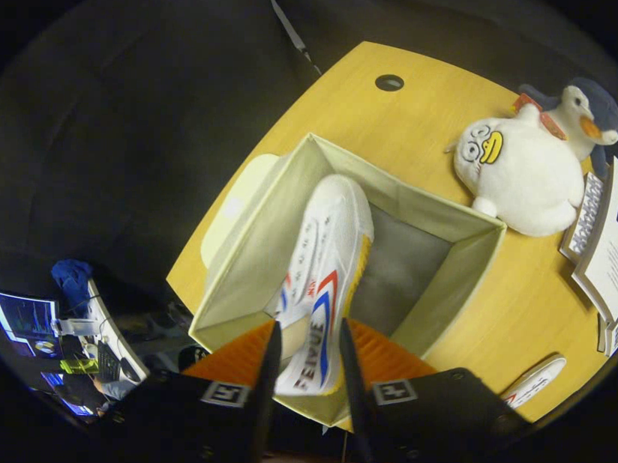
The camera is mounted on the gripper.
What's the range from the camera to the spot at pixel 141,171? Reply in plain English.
Along the camera's viewing axis, the spot at pixel 141,171 is 64.2 centimetres out.
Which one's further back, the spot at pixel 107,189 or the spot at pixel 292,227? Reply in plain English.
Between the spot at pixel 107,189 and the spot at pixel 292,227, the one lying at greater depth is the spot at pixel 107,189.
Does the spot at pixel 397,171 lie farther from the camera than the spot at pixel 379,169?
yes
